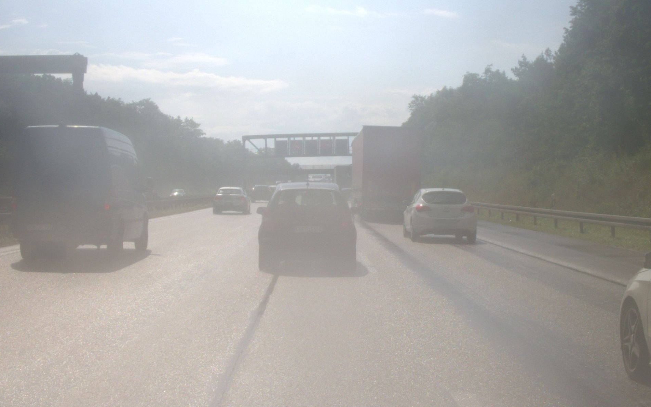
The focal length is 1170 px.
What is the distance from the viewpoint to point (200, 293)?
16.1 metres

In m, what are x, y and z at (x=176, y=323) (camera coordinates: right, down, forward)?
(-1.64, 1.31, 12.87)

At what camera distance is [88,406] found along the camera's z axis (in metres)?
8.18

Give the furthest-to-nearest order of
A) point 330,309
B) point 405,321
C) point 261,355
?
1. point 330,309
2. point 405,321
3. point 261,355

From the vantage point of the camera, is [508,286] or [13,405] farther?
[508,286]

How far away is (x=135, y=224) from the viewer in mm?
23859

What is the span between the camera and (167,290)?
16.4m

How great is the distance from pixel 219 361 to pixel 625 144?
5319 cm

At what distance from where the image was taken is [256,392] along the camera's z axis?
8.58 meters

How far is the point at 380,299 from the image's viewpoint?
605 inches

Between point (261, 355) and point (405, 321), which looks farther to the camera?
point (405, 321)

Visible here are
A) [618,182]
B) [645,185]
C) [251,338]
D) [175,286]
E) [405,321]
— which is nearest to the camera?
[251,338]

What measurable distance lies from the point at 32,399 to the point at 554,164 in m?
60.7

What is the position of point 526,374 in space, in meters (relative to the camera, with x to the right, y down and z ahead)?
(1.66, 1.40, 9.68)

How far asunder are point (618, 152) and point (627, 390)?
51.1 m

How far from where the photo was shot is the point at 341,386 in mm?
8938

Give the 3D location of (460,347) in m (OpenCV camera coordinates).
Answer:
(1.29, 1.37, 11.22)

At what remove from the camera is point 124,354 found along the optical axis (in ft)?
34.4

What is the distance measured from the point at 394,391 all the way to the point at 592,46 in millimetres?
62366

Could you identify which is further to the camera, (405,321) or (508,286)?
(508,286)

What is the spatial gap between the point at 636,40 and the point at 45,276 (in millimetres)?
37701

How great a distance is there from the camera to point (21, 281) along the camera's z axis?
18107mm

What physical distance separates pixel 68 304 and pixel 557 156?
53.8m
